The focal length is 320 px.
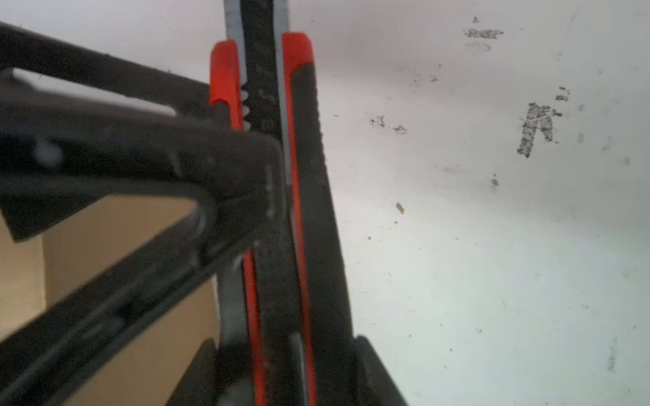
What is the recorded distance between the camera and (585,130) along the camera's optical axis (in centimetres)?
28.1

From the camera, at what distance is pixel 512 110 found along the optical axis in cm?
28.7

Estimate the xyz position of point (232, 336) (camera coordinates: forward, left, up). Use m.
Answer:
(0.078, 0.023, -0.030)

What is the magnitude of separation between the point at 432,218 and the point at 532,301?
86 millimetres

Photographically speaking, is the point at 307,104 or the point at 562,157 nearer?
the point at 307,104

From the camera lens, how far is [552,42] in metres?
0.294

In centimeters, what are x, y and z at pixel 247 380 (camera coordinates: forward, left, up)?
(7.5, 1.8, -3.8)

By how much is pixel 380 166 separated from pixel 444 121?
2.63 inches

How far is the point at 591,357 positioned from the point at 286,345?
27.0 cm

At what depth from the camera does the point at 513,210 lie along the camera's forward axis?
276 millimetres

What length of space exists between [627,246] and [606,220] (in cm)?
2.1

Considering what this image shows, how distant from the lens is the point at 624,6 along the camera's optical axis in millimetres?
294

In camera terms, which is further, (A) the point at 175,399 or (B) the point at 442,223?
(B) the point at 442,223

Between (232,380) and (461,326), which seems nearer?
(232,380)

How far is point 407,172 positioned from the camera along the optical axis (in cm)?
28.6

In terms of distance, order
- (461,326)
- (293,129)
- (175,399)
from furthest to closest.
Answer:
(461,326), (293,129), (175,399)

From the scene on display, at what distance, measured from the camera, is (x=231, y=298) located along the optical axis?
80 millimetres

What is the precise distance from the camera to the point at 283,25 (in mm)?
86

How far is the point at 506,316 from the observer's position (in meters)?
0.266

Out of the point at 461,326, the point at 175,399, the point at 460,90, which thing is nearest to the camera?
the point at 175,399

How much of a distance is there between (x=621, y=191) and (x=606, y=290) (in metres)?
0.071

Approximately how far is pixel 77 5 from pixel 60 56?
400mm

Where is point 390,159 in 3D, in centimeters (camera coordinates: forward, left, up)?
(28.9, -5.5, 3.7)
